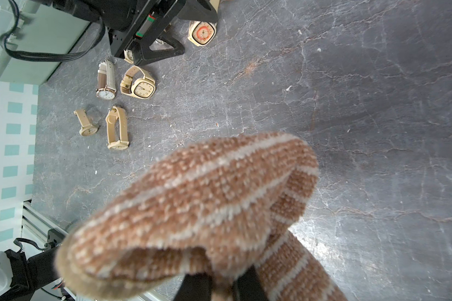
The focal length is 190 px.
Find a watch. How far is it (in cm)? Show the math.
Location: (105, 92)
Edge pixels: (105, 99), (108, 60)
Size in the image = √((108 - 105)² + (99 - 60)²) = 39 px
True size ≈ 7.4 cm
Depth = focal length · true size / size in the image = 190 · 7.4 / 39 = 36.1 cm
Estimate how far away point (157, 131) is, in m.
0.315
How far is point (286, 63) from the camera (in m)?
0.219
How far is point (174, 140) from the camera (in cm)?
29.7
